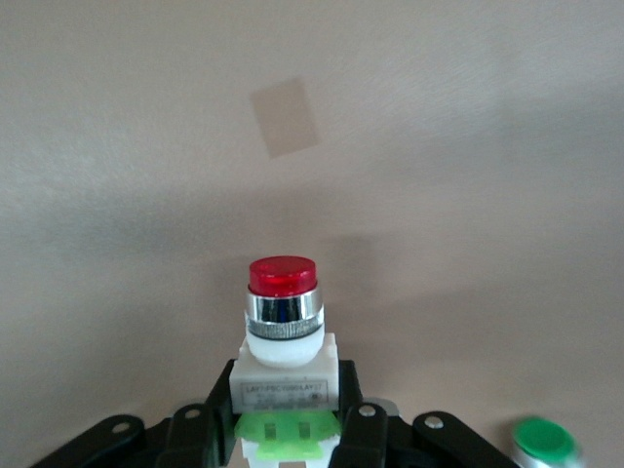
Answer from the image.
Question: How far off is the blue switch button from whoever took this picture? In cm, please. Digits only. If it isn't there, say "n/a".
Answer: n/a

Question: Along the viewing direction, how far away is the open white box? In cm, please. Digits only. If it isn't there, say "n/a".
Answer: n/a

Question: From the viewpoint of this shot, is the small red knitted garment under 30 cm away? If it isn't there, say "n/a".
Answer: n/a

